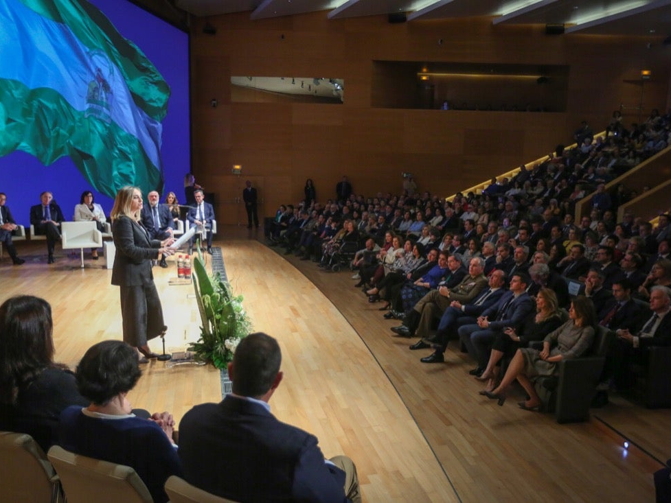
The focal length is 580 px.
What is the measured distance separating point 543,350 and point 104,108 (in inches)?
354

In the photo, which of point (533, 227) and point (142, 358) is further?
point (533, 227)

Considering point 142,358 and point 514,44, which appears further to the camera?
point 514,44

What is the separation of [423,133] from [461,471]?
14.1m

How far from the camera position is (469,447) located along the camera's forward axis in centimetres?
398

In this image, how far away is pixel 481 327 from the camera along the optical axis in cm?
544

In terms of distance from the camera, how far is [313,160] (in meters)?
16.7

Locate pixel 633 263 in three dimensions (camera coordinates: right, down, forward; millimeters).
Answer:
(3239, 127, 6252)

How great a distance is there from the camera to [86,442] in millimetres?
1994

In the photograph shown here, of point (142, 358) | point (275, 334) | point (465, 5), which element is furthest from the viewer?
point (465, 5)

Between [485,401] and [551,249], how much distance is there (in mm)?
3517

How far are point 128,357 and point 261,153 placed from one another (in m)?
14.8

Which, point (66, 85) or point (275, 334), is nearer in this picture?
point (275, 334)

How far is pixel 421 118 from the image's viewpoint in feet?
55.1

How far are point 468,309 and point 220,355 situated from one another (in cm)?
246

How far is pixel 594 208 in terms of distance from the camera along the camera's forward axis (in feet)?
35.7

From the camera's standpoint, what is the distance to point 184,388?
14.8ft

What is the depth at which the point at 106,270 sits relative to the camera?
359 inches

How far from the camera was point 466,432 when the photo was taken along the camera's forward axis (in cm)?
421

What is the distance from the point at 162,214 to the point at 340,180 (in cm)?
821

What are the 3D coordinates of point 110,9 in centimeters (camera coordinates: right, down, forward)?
(-414, -445, 1070)

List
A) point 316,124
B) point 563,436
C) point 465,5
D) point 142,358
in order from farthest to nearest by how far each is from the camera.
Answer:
point 316,124, point 465,5, point 142,358, point 563,436

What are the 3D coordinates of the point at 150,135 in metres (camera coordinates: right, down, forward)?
(-4.05, -2.55, 12.73)
